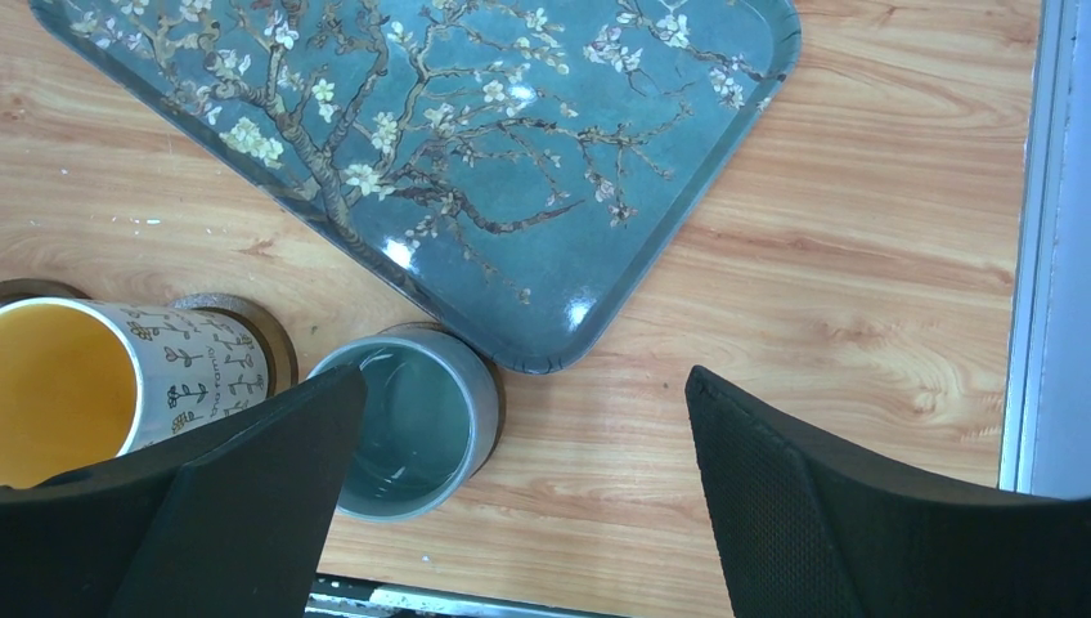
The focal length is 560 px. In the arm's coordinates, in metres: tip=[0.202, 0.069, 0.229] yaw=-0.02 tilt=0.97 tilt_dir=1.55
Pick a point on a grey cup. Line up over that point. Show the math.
Grey cup: at (409, 431)
Spot straight below the gripper: (532, 369)
Offset right in the picture: about -0.077 m
Offset up in the picture: about -0.040 m
Picture right, in the arm's axes = (cos(yaw), sin(yaw)) = (cos(-0.02), sin(-0.02)) = (1.000, -0.020)
Picture up, in the arm's axes = (-sin(yaw), cos(yaw)) = (0.020, 1.000)
Move = offset right * picture right + offset up * picture up = -0.077 * (1.000, -0.020) + (-0.040) * (0.020, 1.000) = (-0.078, -0.038) m
Goal = tip + move = (0.202, 0.069) + (-0.078, -0.038) = (0.124, 0.031) m
Distance to move = sqrt((-0.078)^2 + (-0.038)^2) = 0.087 m
Lined up to begin with (within 0.02 m)? 0.087 >= 0.02, so no
